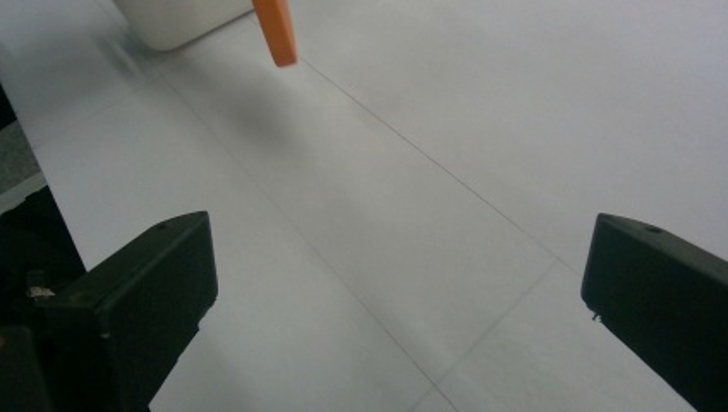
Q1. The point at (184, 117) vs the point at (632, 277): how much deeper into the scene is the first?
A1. 20.0 cm

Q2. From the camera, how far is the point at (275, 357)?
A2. 18.4 cm

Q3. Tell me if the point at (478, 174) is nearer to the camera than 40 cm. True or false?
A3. true

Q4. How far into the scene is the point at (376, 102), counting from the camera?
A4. 26.7 cm

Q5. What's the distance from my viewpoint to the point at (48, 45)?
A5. 33.9 cm

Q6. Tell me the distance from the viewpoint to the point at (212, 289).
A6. 8.7 cm

